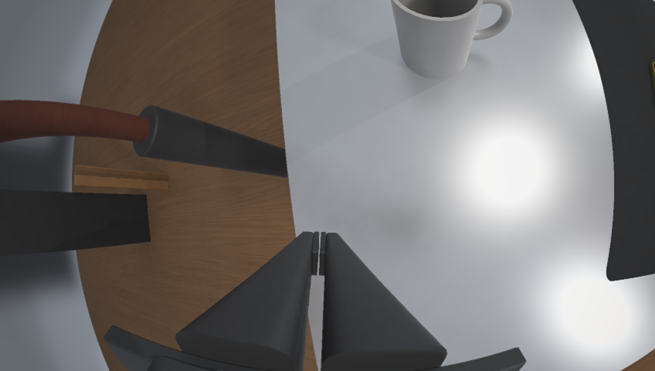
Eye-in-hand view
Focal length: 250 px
(1) Under 90 centimetres from the camera, pixel column 146, row 291?
Solution: No.
(2) Which has the lower depth value, the mug at column 442, row 37 or pixel column 467, row 338?
Solution: mug at column 442, row 37
(3) distance pixel column 467, row 338 and the mug at column 442, row 37
(Unit: cm) A rough figure will do. Number only.
Solution: 26
